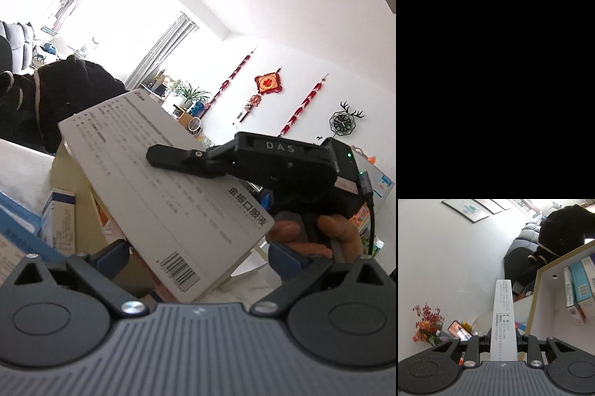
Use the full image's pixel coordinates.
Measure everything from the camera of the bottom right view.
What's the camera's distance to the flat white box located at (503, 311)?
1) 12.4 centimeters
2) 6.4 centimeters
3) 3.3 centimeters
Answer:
1) 12.4 centimeters
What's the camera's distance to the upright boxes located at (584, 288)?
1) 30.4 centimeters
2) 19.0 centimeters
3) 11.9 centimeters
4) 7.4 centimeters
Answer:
2) 19.0 centimeters
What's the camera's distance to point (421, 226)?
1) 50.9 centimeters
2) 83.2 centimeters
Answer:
2) 83.2 centimeters
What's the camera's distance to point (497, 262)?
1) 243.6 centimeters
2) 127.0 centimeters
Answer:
2) 127.0 centimeters
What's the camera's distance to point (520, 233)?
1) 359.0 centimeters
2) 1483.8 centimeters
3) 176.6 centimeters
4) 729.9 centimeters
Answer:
3) 176.6 centimeters
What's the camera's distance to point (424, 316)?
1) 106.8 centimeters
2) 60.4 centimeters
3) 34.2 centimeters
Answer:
2) 60.4 centimeters
